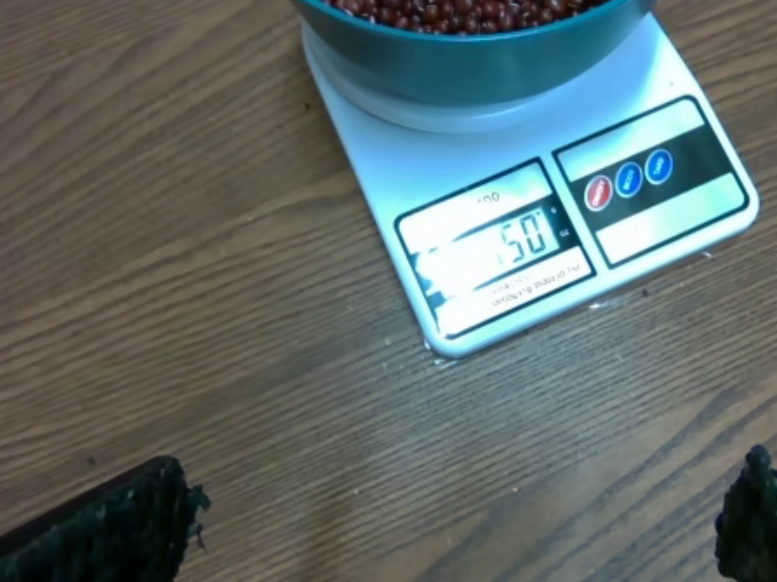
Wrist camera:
required lateral move for the white scale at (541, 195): right
forward TCP travel left to the white scale: 15.8cm
